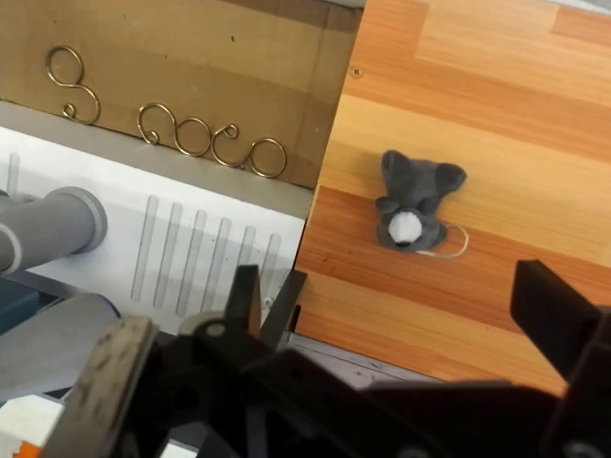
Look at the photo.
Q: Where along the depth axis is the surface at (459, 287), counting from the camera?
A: 0.304 m
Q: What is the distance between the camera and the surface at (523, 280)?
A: 0.153 m
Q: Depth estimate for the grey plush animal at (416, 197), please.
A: 0.282 m
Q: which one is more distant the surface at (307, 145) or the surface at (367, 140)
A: the surface at (307, 145)
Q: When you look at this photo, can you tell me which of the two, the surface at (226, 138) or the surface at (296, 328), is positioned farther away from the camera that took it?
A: the surface at (226, 138)
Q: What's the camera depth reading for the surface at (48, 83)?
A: 0.439 m
